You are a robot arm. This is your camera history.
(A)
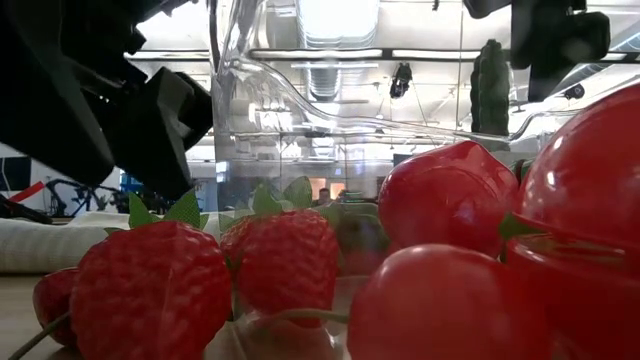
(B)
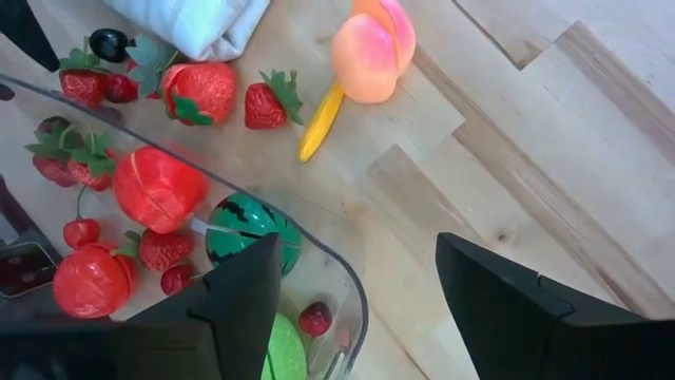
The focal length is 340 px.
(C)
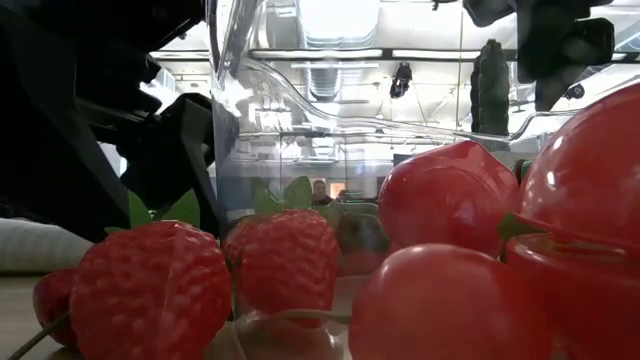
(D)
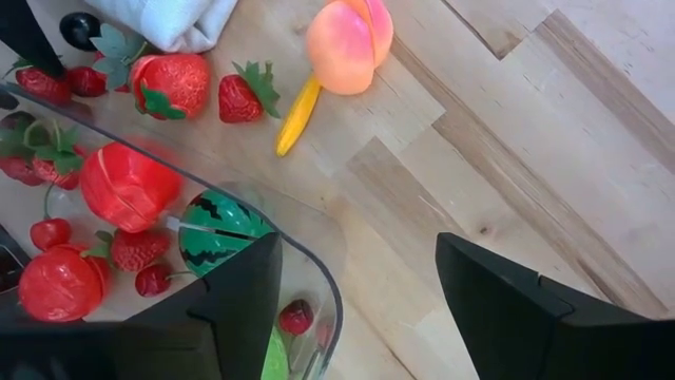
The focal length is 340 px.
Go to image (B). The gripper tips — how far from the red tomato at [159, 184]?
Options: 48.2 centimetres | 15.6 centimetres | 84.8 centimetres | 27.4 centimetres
15.6 centimetres
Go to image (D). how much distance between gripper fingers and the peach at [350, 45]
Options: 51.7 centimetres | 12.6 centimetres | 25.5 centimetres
12.6 centimetres
